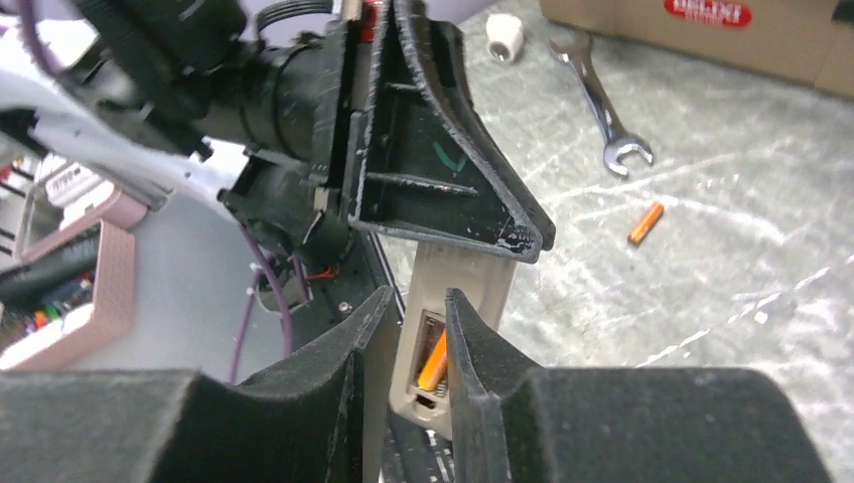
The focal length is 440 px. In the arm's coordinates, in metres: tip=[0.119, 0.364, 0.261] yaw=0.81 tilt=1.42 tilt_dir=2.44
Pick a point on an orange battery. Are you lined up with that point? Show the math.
Orange battery: at (654, 213)
Spot straight below the gripper: (540, 413)
Gap right in the picture ≈ 0.119 m
Gap up in the picture ≈ 0.159 m
Picture right, in the arm's axes = (cos(yaw), sin(yaw)) = (cos(0.81), sin(0.81)) = (0.689, 0.724)
Picture up, in the arm's axes = (-sin(yaw), cos(yaw)) = (-0.724, 0.689)
Move = gap right × picture right + gap up × picture up = 0.119 × (0.689, 0.724) + 0.159 × (-0.724, 0.689) = (-0.033, 0.196) m
Goal = tip + move = (0.119, 0.364) + (-0.033, 0.196) = (0.086, 0.560) m
Length of the move = √((-0.033)² + 0.196²) = 0.199 m
Lined up (within 0.02 m)? 0.199 ≥ 0.02, so no
